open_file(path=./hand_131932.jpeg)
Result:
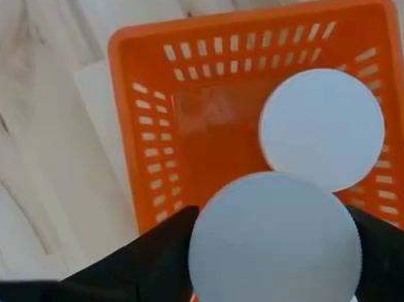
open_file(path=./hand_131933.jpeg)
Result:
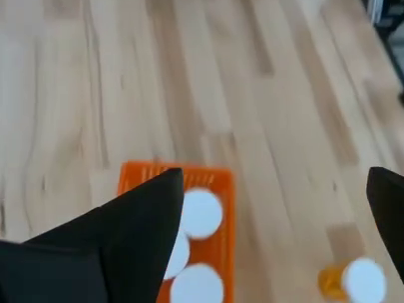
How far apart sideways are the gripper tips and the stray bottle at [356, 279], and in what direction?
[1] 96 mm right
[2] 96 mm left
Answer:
[1]
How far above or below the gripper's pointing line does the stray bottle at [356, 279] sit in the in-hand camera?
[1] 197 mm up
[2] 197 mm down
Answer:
[2]
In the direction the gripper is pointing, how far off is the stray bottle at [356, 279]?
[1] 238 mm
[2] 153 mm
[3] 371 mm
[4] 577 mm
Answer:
[2]
